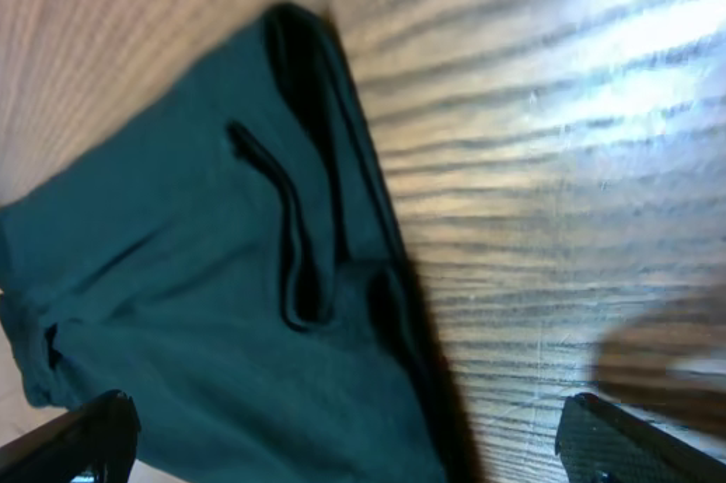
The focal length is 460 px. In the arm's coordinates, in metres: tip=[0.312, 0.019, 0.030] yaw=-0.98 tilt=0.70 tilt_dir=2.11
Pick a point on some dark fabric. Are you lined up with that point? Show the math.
Dark fabric: pixel (194, 265)
Going straight down, the gripper lands at: (445, 333)
Offset right in the image ≈ -0.125 m
Offset up in the image ≈ -0.017 m, after correcting for the viewing angle (in raw pixels, the point is above the landing spot)
Image right, in the arm's axes = (cos(yaw), sin(yaw)) = (cos(-0.98), sin(-0.98)) = (0.557, -0.830)
Image up, in the arm's axes = (-sin(yaw), cos(yaw)) = (0.830, 0.557)
Move = offset right × image right + offset up × image up = -0.125 × (0.557, -0.830) + (-0.017) × (0.830, 0.557) = (-0.084, 0.094) m
New position = tip + move = (0.312, 0.019) + (-0.084, 0.094) = (0.228, 0.113) m
Distance to move = √((-0.084)² + 0.094²) = 0.126 m
Lined up (within 0.02 m)? 0.126 ≥ 0.02, so no
